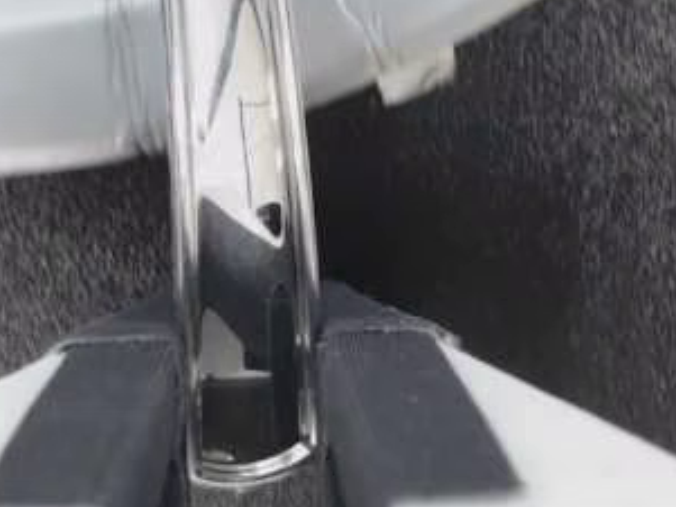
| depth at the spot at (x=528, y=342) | 170 mm. |
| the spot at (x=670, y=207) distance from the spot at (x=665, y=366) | 19 mm. |
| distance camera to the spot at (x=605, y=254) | 167 mm. |
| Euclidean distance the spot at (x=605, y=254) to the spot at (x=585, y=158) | 12 mm. |
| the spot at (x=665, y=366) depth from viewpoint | 170 mm. |
